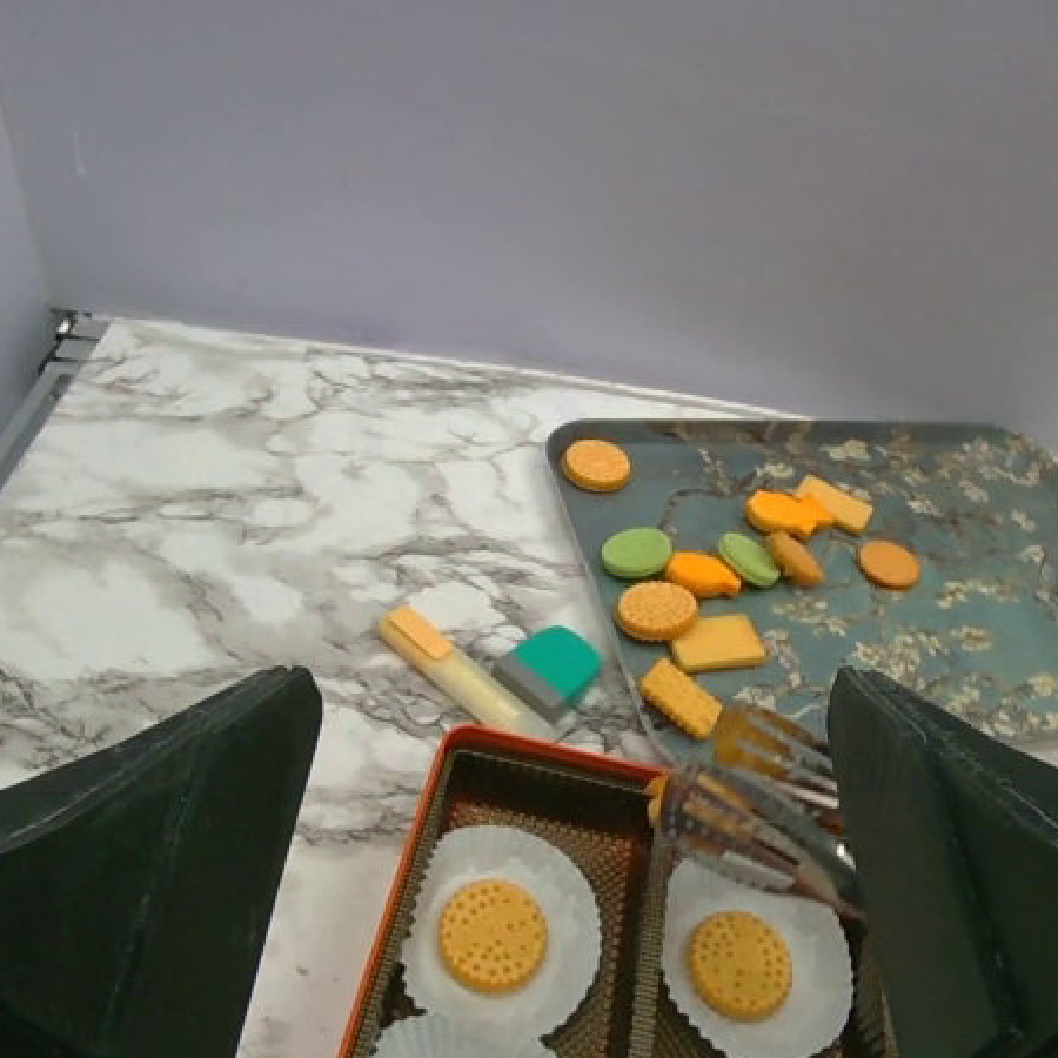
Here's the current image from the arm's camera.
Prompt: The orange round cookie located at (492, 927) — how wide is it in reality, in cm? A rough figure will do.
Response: 5 centimetres

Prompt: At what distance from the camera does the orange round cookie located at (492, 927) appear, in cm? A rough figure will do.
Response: 40 centimetres

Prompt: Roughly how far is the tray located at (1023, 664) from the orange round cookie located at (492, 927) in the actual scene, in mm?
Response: 398 millimetres

